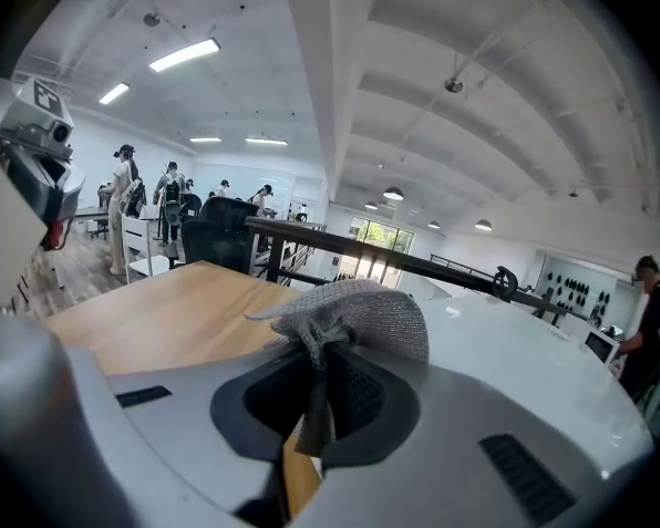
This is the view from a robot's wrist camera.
Question: How far off is the surface at x=220, y=320 from whoever took this picture in metres? Just the number.
Answer: 0.4

Question: If I'm looking through this camera, how far away is the surface at x=209, y=302 in metres? Just the number.
Answer: 0.4

Question: Depth to the surface at x=365, y=235, please. (in metres) Just the number.
Answer: 6.3

Question: Give me the depth of the surface at x=402, y=205. (in metres) Just the number.
Answer: 5.7

Question: What's the 3D distance the surface at x=278, y=138 to the surface at x=404, y=248 in metres? Just the number.
Answer: 5.9

Question: I'm trying to figure out if the surface at x=278, y=138 or the surface at x=435, y=149 is closer to the camera. Which?
Answer: surface at x=435, y=149

Question: What distance is the surface at x=404, y=248 from the camera at in metres? Just the number.
Answer: 6.3

